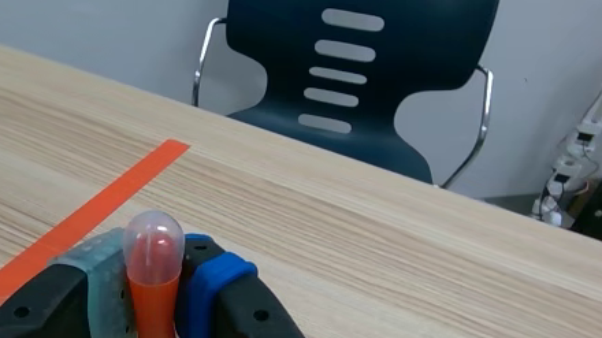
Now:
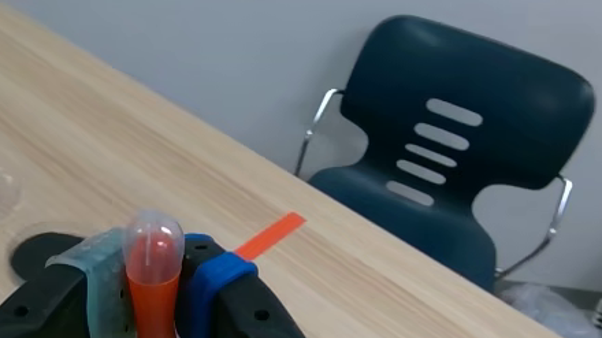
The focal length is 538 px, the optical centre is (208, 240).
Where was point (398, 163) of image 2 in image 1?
[306, 92]
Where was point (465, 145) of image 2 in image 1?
[372, 56]
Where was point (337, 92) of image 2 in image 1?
[219, 21]
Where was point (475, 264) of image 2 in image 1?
hidden
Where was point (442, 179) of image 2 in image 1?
[355, 101]
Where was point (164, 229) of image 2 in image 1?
moved
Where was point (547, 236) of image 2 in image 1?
[480, 135]
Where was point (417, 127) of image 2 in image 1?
[318, 46]
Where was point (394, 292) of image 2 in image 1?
[327, 216]
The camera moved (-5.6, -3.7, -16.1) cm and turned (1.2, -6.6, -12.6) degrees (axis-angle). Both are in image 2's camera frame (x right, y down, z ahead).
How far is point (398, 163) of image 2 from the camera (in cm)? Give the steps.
Same point in image 1: (306, 92)
Lens distortion: small
Without the rotation = (306, 92) rotated by (-1.2, 6.6, 12.6) degrees = (400, 132)
Disparity in y = 132 - 163 = -31 px
Pixels from centre = 132 - 240 = -108 px
Depth = (focal length * move down - pixels from centre * move ahead) / disparity = (538 * (-3.7) - (-108) * (-16.1)) / (-31) = (-1990.6 - 1738.8) / (-31) = -3729.4 / (-31) = 120.3 cm
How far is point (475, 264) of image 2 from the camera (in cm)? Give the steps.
Same point in image 1: hidden, so can't triangulate
Depth by eye: about 111.7 cm
